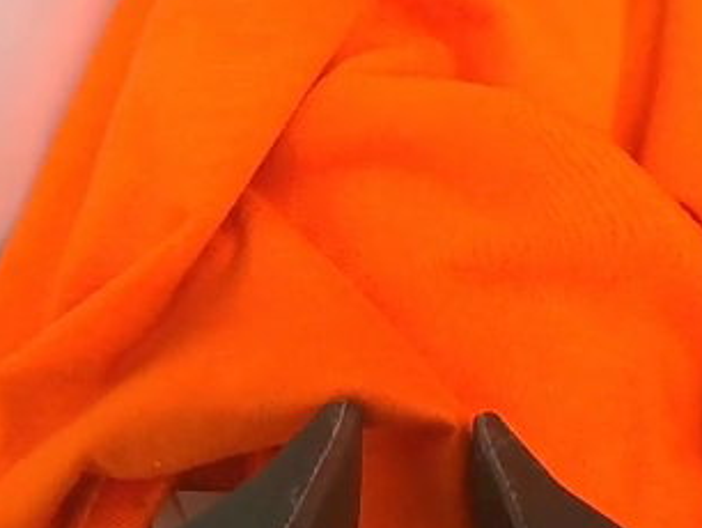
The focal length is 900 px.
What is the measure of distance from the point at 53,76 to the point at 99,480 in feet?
0.34

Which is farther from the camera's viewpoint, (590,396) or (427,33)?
(427,33)

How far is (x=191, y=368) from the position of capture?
0.531ft

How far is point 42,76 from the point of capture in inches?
8.56

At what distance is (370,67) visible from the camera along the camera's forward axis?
18.8 cm

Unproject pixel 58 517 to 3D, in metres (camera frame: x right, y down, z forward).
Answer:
(-0.054, 0.047, 0.167)

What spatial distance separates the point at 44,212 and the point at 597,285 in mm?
125

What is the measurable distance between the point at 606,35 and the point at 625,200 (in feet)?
0.12

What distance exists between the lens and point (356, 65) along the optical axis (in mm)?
189

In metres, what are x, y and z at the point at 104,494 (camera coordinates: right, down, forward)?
(-0.045, 0.042, 0.166)

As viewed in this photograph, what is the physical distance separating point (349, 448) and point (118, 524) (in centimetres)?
6.2

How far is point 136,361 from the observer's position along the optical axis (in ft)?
0.57

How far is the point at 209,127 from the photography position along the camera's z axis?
178mm

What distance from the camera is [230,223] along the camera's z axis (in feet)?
0.61

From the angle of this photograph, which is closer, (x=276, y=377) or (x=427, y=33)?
(x=276, y=377)

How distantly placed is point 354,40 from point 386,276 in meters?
0.05

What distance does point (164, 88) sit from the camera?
18.2 cm

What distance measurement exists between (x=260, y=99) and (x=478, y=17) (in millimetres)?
46

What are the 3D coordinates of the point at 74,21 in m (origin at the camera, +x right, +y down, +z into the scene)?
(-0.066, -0.058, 0.225)

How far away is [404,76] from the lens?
0.601ft
